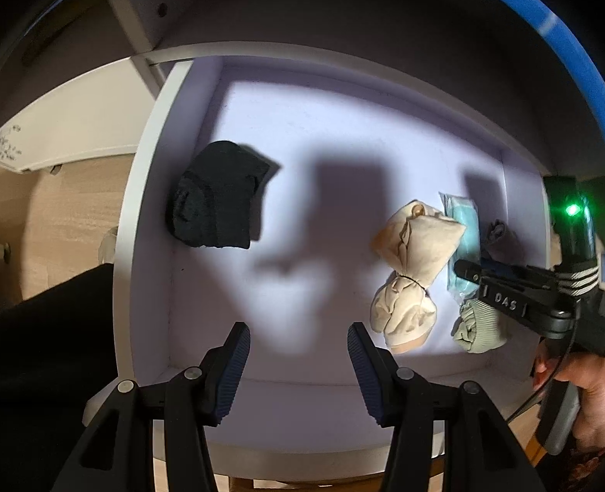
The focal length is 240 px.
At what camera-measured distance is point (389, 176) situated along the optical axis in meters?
0.229

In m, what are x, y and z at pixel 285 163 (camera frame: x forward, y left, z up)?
(0.212, 0.016, 0.077)

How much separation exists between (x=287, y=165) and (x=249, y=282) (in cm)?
11.1

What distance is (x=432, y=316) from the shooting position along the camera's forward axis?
198mm

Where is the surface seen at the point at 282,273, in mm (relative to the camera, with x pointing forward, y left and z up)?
(209, 17, -24)

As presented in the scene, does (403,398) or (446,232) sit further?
(446,232)

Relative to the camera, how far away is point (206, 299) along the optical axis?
19.5cm

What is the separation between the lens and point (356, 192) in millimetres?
221

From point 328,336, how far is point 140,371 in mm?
164

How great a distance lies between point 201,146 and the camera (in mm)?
197

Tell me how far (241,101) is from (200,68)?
0.068 metres

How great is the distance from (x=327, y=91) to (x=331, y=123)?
0.148 ft

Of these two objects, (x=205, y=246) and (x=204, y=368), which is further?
(x=205, y=246)

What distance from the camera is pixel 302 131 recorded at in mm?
217

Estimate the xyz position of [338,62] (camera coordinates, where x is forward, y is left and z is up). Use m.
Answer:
(0.157, -0.030, 0.155)

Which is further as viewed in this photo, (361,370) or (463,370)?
(463,370)

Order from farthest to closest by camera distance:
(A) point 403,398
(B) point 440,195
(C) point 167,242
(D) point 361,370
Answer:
(B) point 440,195, (C) point 167,242, (D) point 361,370, (A) point 403,398

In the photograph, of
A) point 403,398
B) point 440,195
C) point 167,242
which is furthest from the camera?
point 440,195

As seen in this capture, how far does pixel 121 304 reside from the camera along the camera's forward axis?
4.51 inches

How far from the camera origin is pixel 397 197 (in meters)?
0.229

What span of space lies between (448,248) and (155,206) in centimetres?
24.1

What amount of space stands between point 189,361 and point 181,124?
0.672 feet

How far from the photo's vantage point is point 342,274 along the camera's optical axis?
215mm
